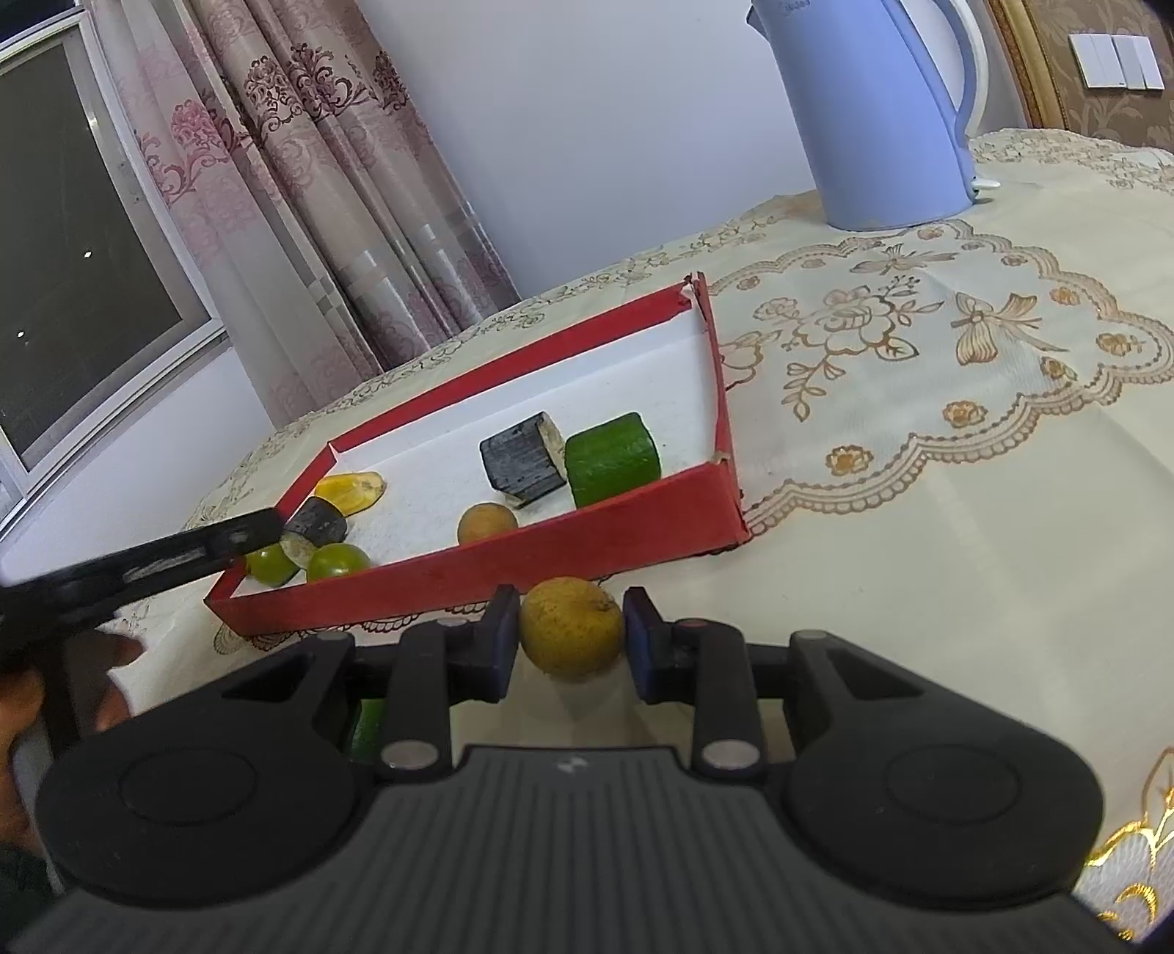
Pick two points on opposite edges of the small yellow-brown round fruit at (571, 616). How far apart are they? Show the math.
Actual span ≈ 2.5 cm
Edge pixels: (571, 577), (571, 680)
Apparent span = 680 − 577 = 103 px
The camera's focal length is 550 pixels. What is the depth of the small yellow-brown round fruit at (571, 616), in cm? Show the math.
Distance from the camera = focal length × actual span / apparent span = 550 × 2.5 / 103 = 13.3 cm
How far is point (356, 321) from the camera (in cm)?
97.7
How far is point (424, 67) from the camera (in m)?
1.061
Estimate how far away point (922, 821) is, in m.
0.039
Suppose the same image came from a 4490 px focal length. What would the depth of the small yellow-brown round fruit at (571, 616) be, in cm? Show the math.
Distance from the camera = focal length × actual span / apparent span = 4490 × 2.5 / 103 = 109.0 cm
